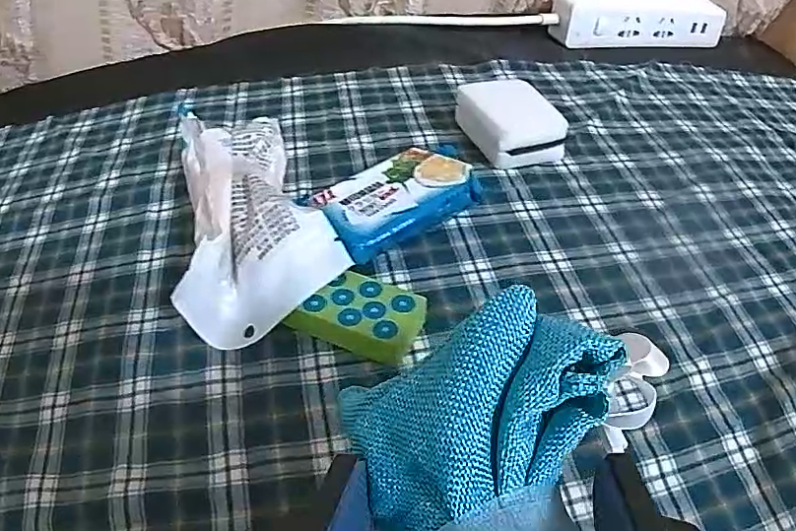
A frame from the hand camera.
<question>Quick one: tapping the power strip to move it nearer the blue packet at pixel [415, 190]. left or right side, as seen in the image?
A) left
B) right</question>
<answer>B</answer>
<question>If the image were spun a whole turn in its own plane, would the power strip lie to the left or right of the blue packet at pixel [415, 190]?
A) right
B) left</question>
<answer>A</answer>
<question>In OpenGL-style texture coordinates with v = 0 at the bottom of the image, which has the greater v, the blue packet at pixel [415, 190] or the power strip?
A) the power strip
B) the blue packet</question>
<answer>A</answer>
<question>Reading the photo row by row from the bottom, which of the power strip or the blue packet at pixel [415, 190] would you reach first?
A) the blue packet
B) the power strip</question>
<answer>A</answer>
